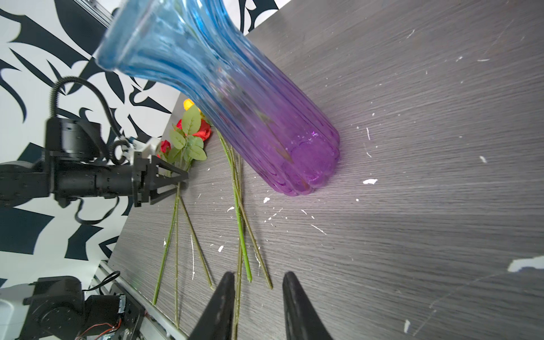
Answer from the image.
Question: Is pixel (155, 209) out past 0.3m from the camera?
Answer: Yes.

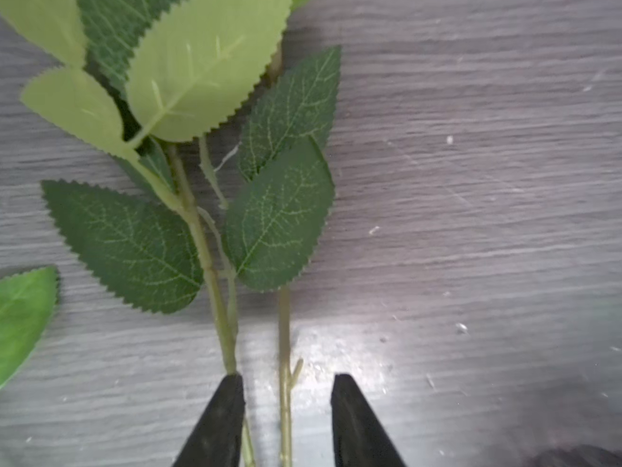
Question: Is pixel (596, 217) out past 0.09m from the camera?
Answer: Yes.

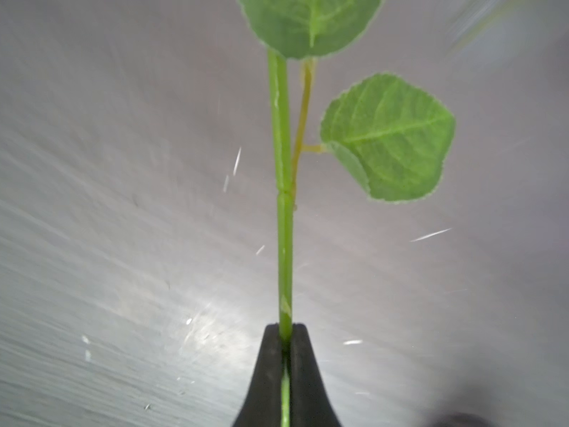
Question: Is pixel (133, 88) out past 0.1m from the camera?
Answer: Yes.

